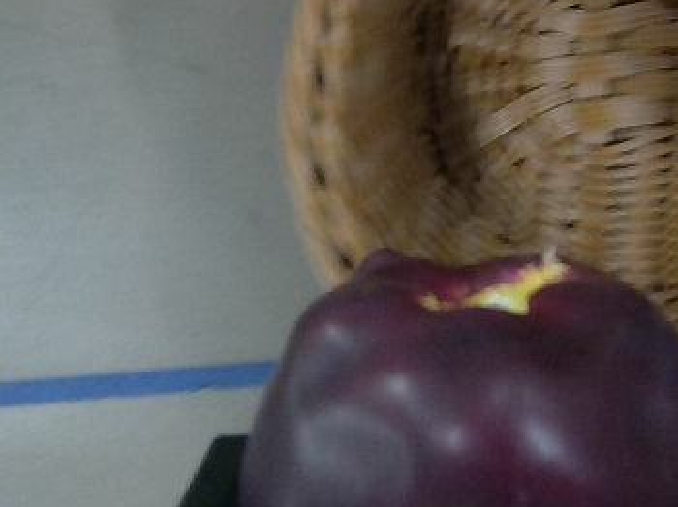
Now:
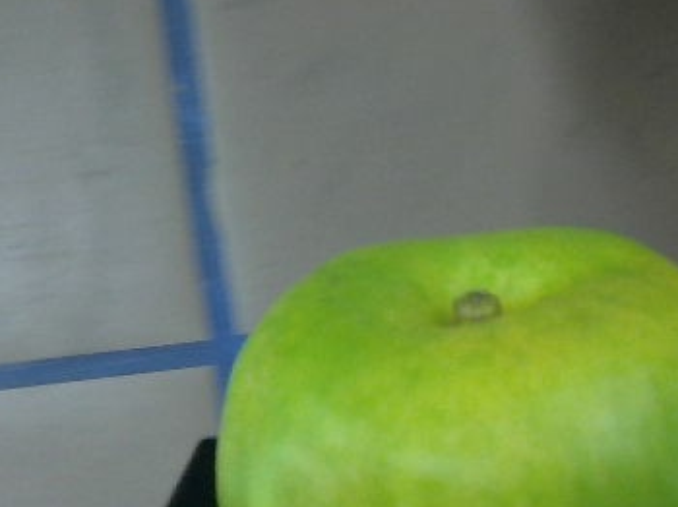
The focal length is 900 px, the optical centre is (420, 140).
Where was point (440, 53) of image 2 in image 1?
[52, 126]
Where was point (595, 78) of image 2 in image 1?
[206, 153]
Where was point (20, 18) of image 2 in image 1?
out of view
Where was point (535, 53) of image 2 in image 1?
[144, 128]
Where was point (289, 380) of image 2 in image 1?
out of view
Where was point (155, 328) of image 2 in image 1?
out of view
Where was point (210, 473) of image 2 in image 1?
on the gripper
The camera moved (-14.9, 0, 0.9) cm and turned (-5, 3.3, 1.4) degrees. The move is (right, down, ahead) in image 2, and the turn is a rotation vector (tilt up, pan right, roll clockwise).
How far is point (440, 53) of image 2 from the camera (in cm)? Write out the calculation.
Same point in image 1: (52, 126)
Lens distortion: small
With the camera's turn undone = (52, 126) rotated by (5, -3.3, -1.4) degrees = (-13, 56)
Parallax in x = -13 - 440 = -453 px
Pixels from centre = -13 - 420 = -433 px
Depth = (focal length * move right - pixels from centre * move ahead) / parallax = (900 * (-14.9) - (-433) * 0.9) / (-453) = (-13410 - (-389.7)) / (-453) = -13020.3 / (-453) = 28.7 cm
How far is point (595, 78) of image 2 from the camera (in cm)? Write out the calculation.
Same point in image 1: (206, 153)
Lens distortion: small
With the camera's turn undone = (206, 153) rotated by (5, -3.3, -1.4) degrees = (149, 80)
Parallax in x = 149 - 595 = -446 px
Pixels from centre = 149 - 420 = -271 px
Depth = (focal length * move right - pixels from centre * move ahead) / parallax = (900 * (-14.9) - (-271) * 0.9) / (-446) = (-13410 - (-243.9)) / (-446) = -13166.1 / (-446) = 29.5 cm
